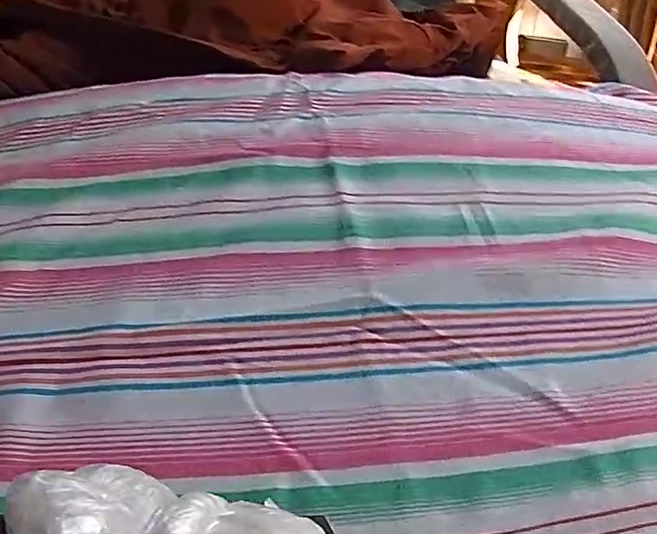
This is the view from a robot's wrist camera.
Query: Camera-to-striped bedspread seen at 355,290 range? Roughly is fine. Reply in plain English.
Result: The estimated depth of the striped bedspread seen at 355,290 from the camera is 0.27 m.
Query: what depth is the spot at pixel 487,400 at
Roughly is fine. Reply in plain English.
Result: The camera depth at the spot at pixel 487,400 is 0.24 m.
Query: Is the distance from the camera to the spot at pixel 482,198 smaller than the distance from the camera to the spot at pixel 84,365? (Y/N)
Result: N
